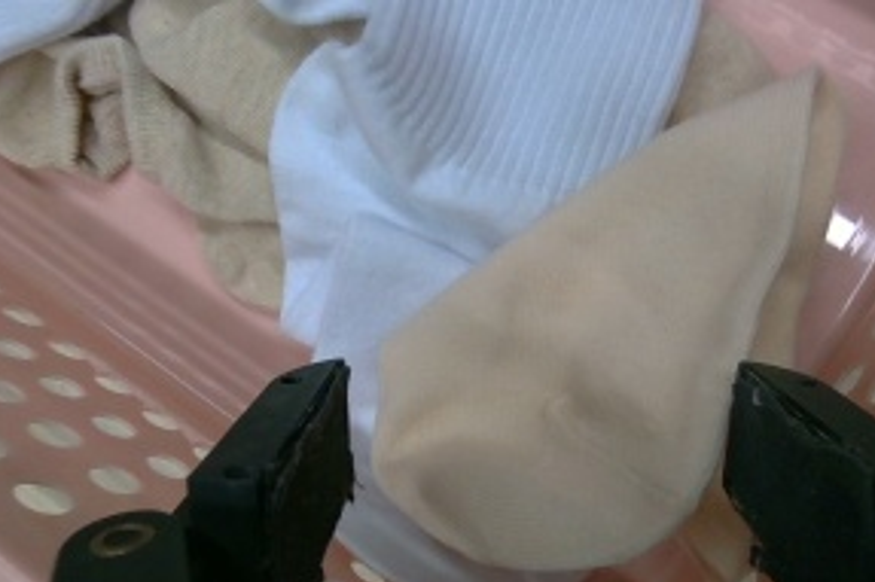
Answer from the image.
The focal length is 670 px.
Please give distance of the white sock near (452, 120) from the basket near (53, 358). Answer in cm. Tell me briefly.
Roughly 10.3 centimeters in a straight line.
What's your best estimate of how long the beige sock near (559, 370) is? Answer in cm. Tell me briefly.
Roughly 9.7 centimeters.
